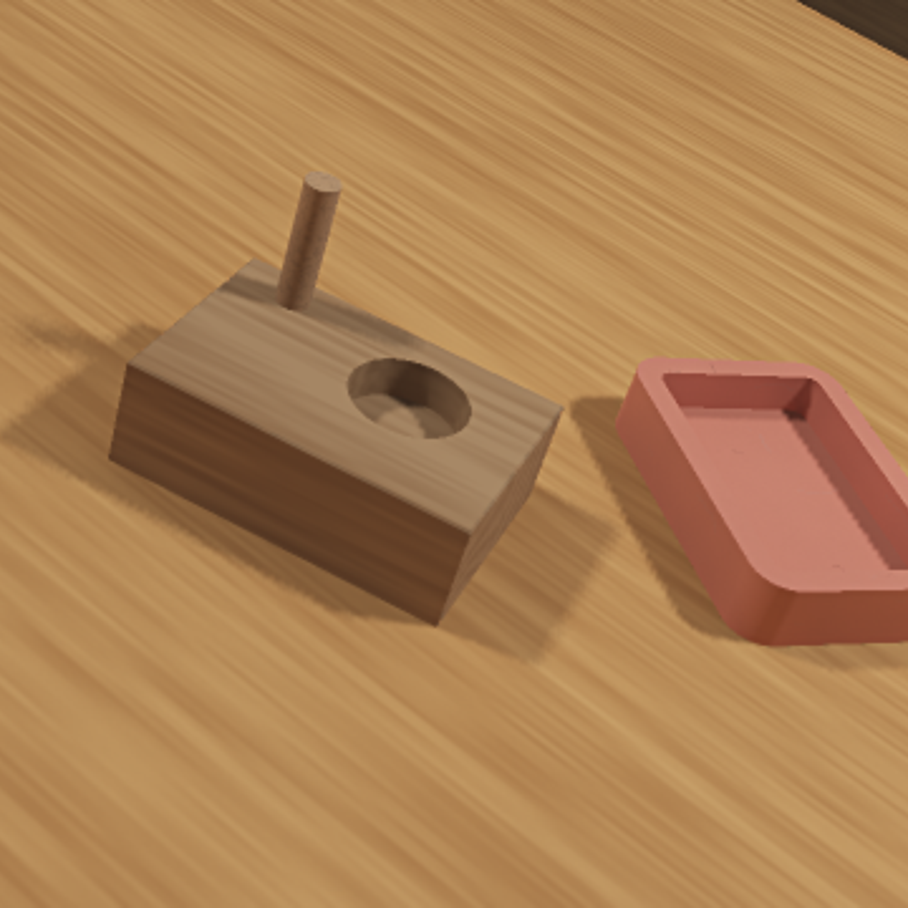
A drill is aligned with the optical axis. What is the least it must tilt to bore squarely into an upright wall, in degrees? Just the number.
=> 36
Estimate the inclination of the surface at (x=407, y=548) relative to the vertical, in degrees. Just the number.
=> 0
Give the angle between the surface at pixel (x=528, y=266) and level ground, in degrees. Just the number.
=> 0
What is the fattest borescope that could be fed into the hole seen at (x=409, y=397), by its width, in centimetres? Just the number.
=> 2.6
